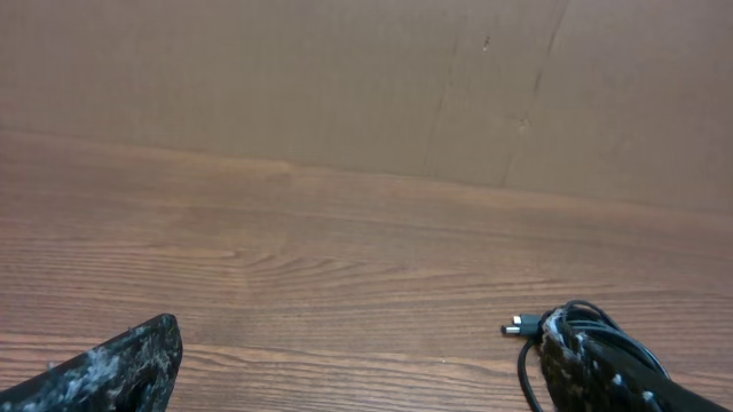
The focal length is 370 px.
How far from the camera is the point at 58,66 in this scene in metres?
0.531

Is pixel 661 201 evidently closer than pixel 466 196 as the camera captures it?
No

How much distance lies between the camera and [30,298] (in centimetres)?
30.1

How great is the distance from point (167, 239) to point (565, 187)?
0.636 m

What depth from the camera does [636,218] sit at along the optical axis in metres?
0.629

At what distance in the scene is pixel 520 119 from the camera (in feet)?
1.993

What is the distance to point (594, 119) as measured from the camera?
61.4 centimetres

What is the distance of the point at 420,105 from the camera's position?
588 millimetres

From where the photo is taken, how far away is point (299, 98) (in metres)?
0.572

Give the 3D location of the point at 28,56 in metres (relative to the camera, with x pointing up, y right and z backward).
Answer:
(0.212, -0.481, -0.523)

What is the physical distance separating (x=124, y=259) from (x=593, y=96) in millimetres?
685

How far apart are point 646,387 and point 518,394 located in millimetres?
265

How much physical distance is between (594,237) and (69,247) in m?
0.651

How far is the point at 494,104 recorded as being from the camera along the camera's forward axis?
59.4 centimetres

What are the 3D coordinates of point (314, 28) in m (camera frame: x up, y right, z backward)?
(0.254, -0.076, -0.527)

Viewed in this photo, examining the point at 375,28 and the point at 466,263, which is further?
the point at 375,28

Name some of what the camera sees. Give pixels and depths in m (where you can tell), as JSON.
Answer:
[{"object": "cables", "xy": [573, 326]}, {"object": "brown cardboard wall", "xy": [367, 79], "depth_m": 0.565}]

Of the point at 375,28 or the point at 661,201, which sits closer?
the point at 375,28
